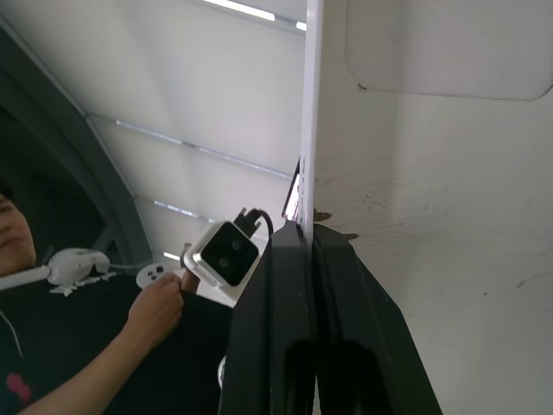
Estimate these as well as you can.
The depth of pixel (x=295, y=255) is 7.9 cm.
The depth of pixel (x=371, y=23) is 14.1 cm.
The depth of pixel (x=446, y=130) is 14.8 cm.
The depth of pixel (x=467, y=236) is 14.5 cm.
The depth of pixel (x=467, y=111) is 14.9 cm.
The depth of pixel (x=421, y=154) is 14.6 cm.
